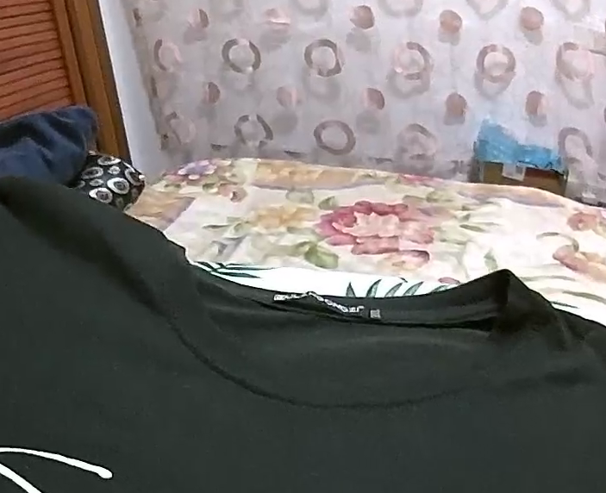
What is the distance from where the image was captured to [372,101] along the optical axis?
6.236 ft

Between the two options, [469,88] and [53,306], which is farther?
[469,88]

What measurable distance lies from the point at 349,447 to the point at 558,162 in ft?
5.974

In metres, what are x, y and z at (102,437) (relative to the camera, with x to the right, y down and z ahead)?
(-0.090, 0.085, 0.231)

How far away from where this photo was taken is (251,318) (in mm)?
325

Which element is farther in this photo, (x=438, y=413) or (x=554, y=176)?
(x=554, y=176)

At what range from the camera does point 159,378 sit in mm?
268

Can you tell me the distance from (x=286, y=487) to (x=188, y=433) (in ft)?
0.180

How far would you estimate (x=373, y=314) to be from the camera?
0.322 metres

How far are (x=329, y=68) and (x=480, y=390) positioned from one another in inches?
70.00

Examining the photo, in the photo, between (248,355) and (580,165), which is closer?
(248,355)

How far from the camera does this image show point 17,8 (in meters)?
1.057

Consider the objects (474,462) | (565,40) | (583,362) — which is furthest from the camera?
(565,40)

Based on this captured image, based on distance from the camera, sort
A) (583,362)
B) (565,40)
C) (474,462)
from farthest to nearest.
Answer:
(565,40) → (583,362) → (474,462)

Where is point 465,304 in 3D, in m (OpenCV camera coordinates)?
(0.097, 0.031, 0.323)

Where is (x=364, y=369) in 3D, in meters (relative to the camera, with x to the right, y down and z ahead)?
(0.032, 0.060, 0.277)

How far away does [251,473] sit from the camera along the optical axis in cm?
21.4

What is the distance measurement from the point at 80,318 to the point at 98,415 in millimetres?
71

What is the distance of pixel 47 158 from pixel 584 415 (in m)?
0.370

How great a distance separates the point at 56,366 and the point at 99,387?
28 millimetres

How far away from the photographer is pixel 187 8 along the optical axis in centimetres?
192.9

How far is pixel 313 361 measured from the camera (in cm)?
28.6

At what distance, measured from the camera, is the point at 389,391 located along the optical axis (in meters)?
0.261
